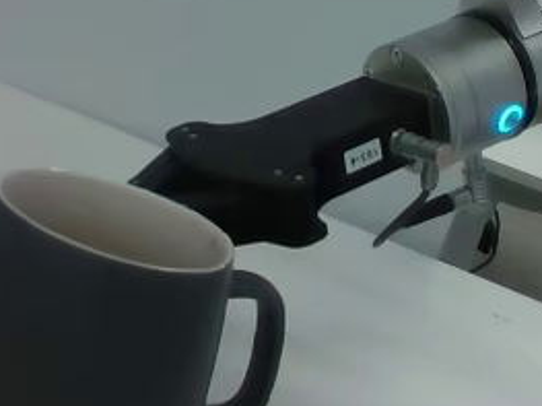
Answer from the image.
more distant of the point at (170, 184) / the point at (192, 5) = The point at (192, 5).
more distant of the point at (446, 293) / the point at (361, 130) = The point at (446, 293).
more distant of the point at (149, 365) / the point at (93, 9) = The point at (93, 9).
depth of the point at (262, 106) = 85 centimeters.
